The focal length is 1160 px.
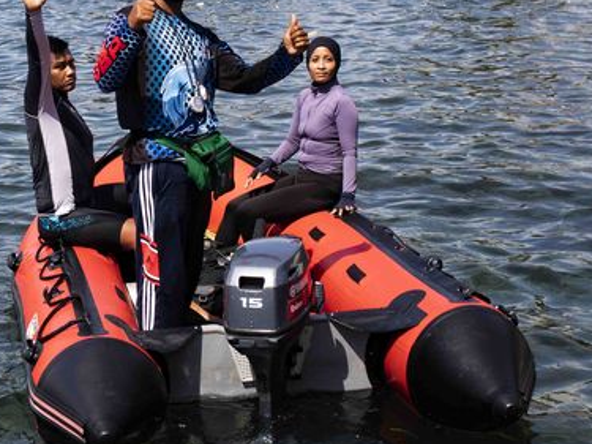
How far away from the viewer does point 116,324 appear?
5983 millimetres

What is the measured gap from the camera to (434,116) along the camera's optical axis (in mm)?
14666

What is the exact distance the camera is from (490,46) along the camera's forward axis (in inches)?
807

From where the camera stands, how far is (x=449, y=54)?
19.8m

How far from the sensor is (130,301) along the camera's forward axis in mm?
6561

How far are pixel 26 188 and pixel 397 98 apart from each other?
5.99m

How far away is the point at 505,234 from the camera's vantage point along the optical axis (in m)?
9.81

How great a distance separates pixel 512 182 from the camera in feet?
37.2

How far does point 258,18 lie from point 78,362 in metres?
21.8

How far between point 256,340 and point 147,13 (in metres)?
1.64

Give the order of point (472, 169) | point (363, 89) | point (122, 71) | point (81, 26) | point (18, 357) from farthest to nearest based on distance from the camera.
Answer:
point (81, 26)
point (363, 89)
point (472, 169)
point (18, 357)
point (122, 71)

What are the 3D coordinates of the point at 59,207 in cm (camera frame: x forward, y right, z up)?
(695, -142, 9)

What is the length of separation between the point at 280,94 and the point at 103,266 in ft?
33.1

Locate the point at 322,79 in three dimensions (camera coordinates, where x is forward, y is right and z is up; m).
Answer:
(7.69, 0.18, 0.95)

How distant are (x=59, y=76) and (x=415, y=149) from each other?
6.68 metres

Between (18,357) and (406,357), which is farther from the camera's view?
(18,357)

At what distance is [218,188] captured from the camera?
594 centimetres

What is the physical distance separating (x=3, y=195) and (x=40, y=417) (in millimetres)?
6218

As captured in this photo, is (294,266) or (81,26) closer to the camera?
(294,266)

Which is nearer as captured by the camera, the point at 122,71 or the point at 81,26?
the point at 122,71

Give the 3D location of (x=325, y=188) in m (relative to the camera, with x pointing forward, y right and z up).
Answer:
(7.67, 0.20, 0.22)

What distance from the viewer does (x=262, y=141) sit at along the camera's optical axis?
13.5 m

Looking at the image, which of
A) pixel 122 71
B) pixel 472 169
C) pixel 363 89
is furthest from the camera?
pixel 363 89
